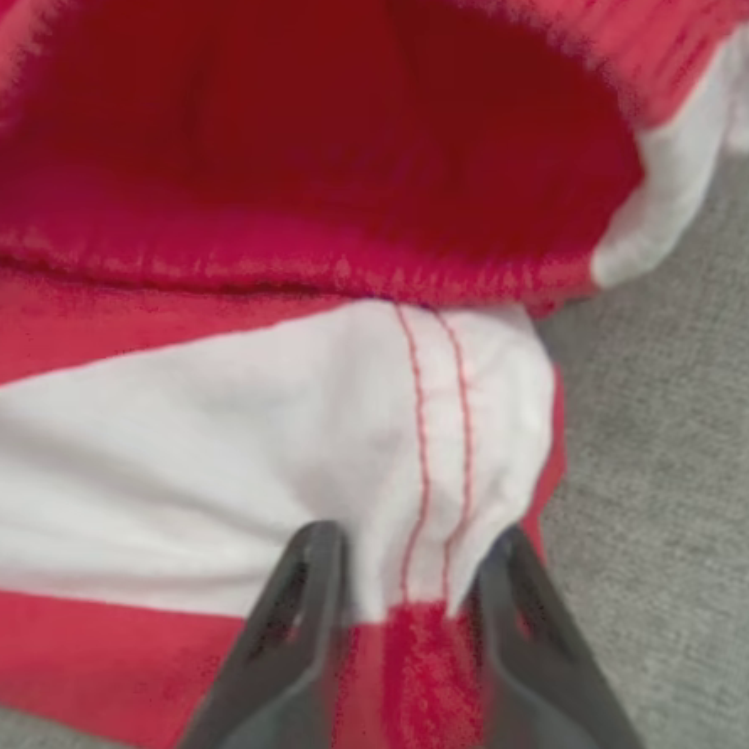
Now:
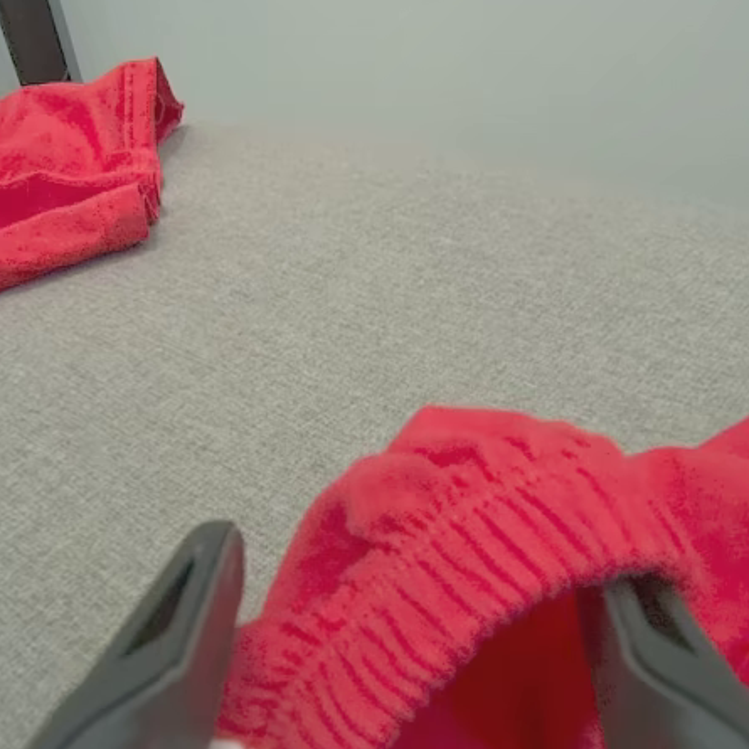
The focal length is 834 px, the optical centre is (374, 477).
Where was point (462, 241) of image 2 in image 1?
out of view
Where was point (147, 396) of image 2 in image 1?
out of view
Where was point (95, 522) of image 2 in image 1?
out of view
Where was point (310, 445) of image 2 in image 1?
out of view
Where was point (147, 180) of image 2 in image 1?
out of view
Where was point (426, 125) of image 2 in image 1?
out of view
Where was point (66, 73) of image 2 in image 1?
out of view
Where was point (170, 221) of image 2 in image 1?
out of view
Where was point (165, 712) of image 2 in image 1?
on the gripper
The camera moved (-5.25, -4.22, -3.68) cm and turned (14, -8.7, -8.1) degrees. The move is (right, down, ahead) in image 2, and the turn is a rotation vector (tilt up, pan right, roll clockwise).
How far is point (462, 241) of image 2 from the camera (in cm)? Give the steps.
In image 1: out of view, so can't triangulate
Depth ≈ 34.1 cm
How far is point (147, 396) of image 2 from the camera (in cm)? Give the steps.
In image 1: out of view, so can't triangulate
Depth ≈ 27.7 cm
